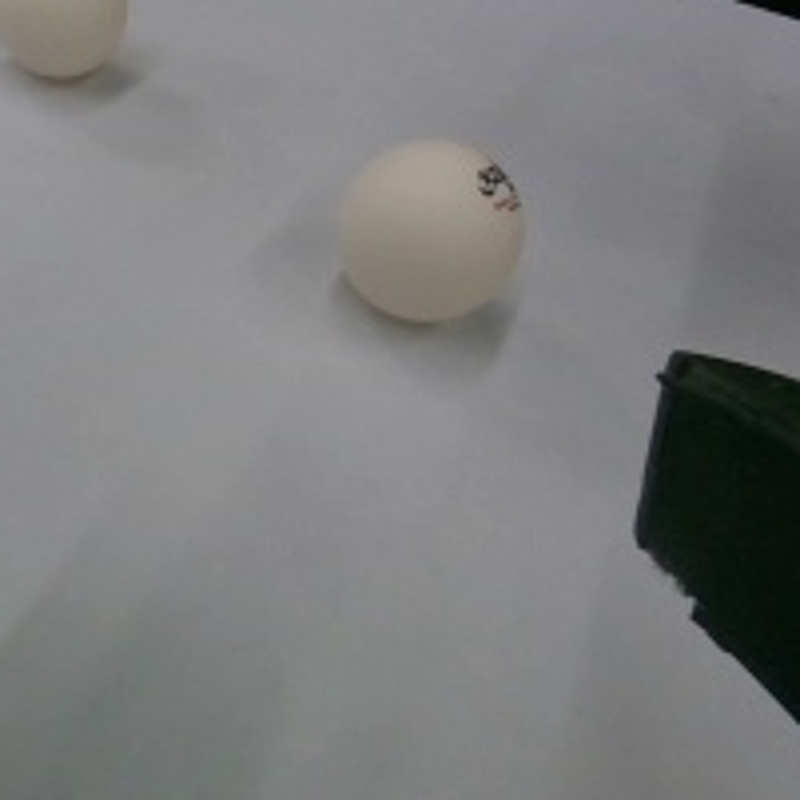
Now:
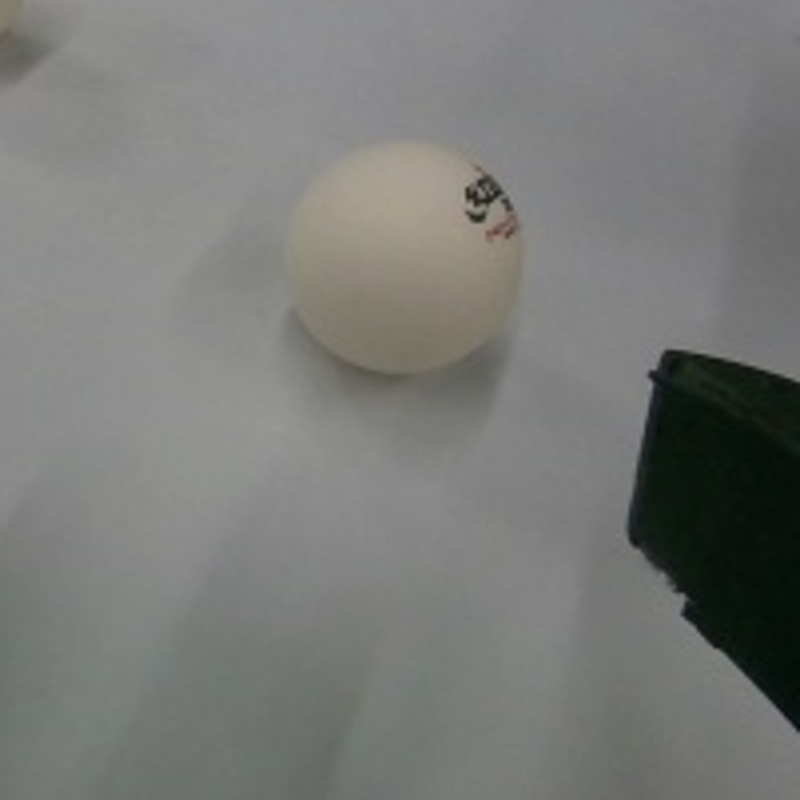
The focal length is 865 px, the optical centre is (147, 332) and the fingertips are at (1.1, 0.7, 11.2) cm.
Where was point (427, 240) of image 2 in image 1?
[448, 211]
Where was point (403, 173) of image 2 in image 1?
[432, 161]
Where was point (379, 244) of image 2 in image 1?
[412, 211]
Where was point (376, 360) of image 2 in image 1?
[407, 310]
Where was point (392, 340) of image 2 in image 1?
[419, 293]
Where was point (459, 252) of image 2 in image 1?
[473, 220]
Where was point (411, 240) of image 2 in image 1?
[436, 211]
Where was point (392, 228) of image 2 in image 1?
[422, 199]
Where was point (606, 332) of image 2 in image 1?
[597, 311]
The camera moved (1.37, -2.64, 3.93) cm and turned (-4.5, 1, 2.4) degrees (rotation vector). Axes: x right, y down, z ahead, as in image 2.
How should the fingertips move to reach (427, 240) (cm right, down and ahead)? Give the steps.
In image 1: (448, 211)
Lens distortion: small
Without the rotation = (448, 211) rotated by (4.5, -1, -2.4) degrees = (429, 129)
Disparity in y = 129 − 240 = -111 px
Pixels from centre = 129 − 332 = -203 px
Depth = (focal length × move down − pixels from centre × move ahead) ÷ disparity = (865 × (-2.64) − (-203) × 3.93) ÷ (-111) = (-2283.6 − (-797.79)) ÷ (-111) = -1485.81 ÷ (-111) = 13.4 cm
Right of the camera = (x − centre x) × depth ÷ focal length = (427 − 147) × 13.4 ÷ 865 = 4.3 cm
Down from the camera = (y − centre y) × depth ÷ focal length = (240 − 332) × 13.4 ÷ 865 = -1.4 cm
Offset = (right, down, depth) − fingertips = (4.3, -1.4, 13.4) − (1.1, 0.7, 11.2) = (3.2, -2.1, 2.2) cm
Would the fingertips close on that exact spot? no
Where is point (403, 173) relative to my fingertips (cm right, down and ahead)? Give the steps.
In image 1: (432, 161)
Lens distortion: small
Without the rotation = (432, 161) rotated by (4.5, -1, -2.4) degrees = (412, 79)
Disparity in y = 79 − 173 = -94 px
Pixels from centre = 79 − 332 = -253 px
Depth = (focal length × move down − pixels from centre × move ahead) ÷ disparity = (865 × (-2.64) − (-253) × 3.93) ÷ (-94) = (-2283.6 − (-994.29)) ÷ (-94) = -1289.31 ÷ (-94) = 13.7 cm
Right of the camera = (x − centre x) × depth ÷ focal length = (403 − 147) × 13.7 ÷ 865 = 4.1 cm
Down from the camera = (y − centre y) × depth ÷ focal length = (173 − 332) × 13.7 ÷ 865 = -2.5 cm
Offset = (right, down, depth) − fingertips = (4.1, -2.5, 13.7) − (1.1, 0.7, 11.2) = (3.0, -3.2, 2.5) cm
Would the fingertips close on that exact spot? no
